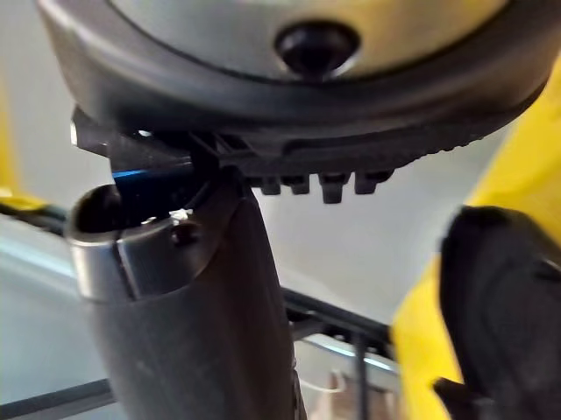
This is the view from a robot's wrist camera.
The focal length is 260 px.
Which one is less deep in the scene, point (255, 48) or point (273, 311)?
Point (255, 48).

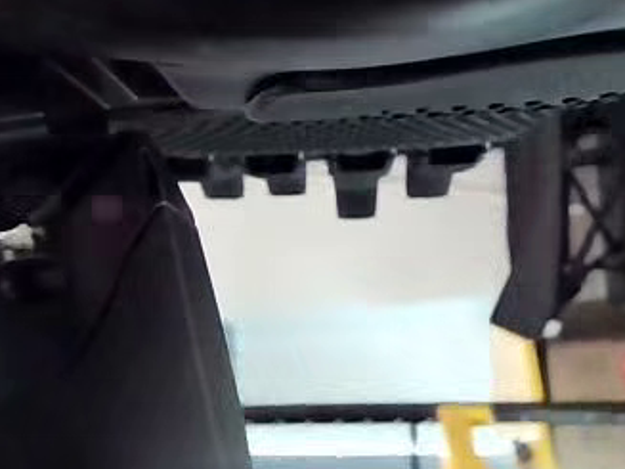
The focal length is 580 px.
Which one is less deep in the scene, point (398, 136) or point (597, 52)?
Point (597, 52).

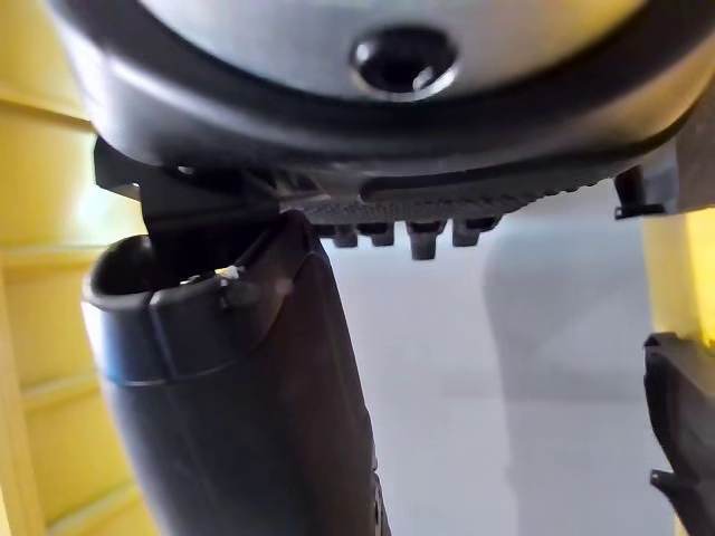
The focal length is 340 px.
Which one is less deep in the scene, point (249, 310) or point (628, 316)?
Point (249, 310).

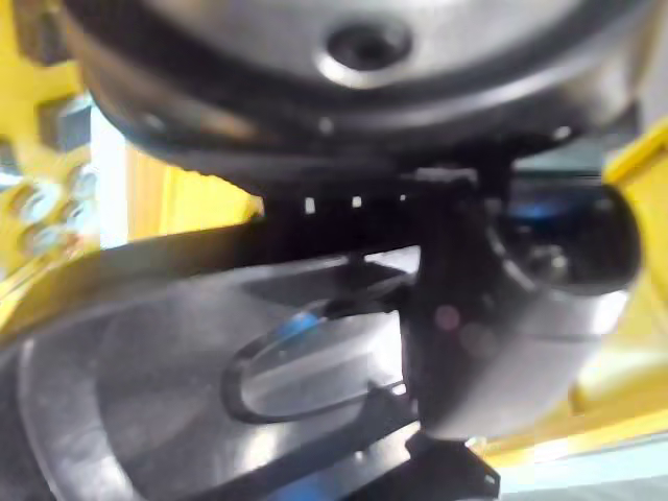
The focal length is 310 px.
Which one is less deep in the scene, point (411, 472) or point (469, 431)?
Point (469, 431).

